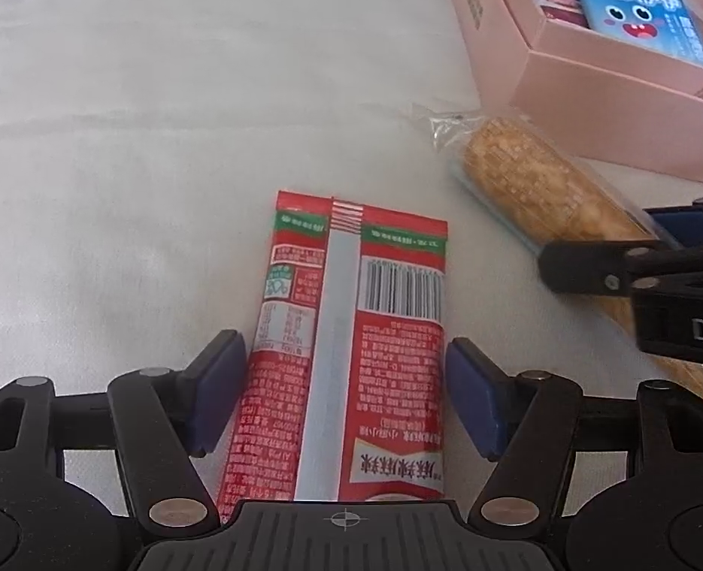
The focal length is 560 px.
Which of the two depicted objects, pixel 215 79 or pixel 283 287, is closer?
pixel 283 287

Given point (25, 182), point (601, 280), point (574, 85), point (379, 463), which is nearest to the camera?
point (379, 463)

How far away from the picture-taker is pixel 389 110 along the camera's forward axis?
0.839ft

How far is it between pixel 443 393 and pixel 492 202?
3.36 inches

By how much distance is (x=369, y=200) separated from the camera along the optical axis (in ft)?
0.714

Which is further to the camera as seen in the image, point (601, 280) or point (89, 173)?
point (89, 173)

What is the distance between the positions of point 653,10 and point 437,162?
0.197 m

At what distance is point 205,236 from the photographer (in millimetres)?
194

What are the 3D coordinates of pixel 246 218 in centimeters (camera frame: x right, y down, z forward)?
(-3.8, -2.4, 20.2)

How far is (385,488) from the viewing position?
0.144 meters

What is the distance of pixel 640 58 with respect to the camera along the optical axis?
21.5cm

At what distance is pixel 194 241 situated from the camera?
19.2 cm

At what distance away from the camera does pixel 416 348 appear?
0.172 m

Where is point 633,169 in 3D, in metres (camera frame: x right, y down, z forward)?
(0.148, -0.057, 0.264)

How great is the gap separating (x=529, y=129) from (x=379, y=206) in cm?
6.9

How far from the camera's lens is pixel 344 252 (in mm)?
190

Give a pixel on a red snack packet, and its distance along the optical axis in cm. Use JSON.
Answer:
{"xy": [353, 319], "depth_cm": 17.4}

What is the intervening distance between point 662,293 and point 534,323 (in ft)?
0.241
